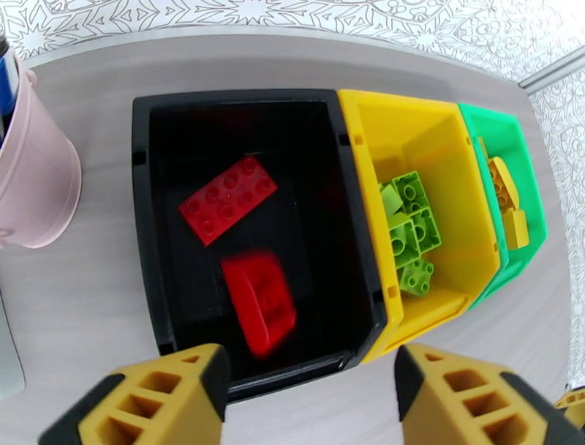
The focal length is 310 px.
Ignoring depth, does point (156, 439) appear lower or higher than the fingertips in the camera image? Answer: Lower
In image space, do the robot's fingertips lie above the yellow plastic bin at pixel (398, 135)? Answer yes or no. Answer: No
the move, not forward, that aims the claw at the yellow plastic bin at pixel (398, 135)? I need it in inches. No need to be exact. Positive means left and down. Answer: (-3, -1)
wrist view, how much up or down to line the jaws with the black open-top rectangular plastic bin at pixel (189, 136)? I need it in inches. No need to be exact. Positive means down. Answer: -2
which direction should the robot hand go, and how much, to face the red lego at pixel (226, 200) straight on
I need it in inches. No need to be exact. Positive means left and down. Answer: (2, 0)
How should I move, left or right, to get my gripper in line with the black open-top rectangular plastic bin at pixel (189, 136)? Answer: left
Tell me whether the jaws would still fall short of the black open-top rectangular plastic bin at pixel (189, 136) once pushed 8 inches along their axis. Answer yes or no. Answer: No
